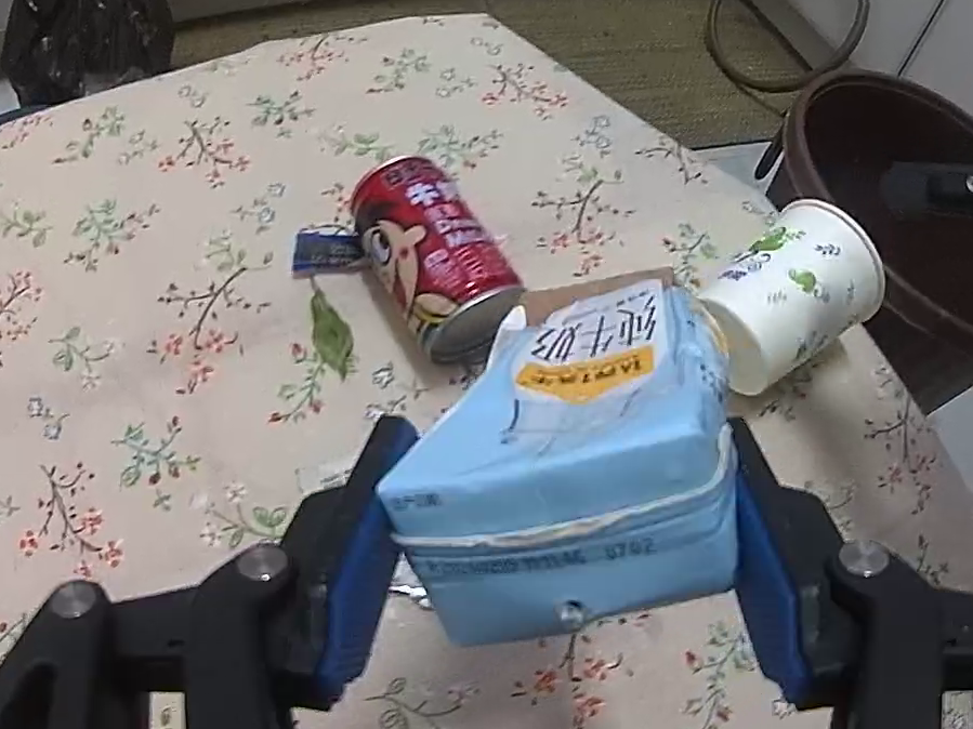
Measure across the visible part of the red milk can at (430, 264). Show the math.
True size ≈ 4.9 cm
Edges: (387, 293), (485, 229)
Size in pixels = √((485 − 387)² + (293 − 229)²) = 117 px
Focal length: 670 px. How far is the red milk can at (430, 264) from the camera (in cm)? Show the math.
Distance = focal length × true size / size in pixels = 670 × 4.9 / 117 = 28.1 cm
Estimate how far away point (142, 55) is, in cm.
59.0
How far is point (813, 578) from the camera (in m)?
0.071
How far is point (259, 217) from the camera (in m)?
0.317
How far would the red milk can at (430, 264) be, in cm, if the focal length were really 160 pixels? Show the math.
Distance = focal length × true size / size in pixels = 160 × 4.9 / 117 = 6.7 cm
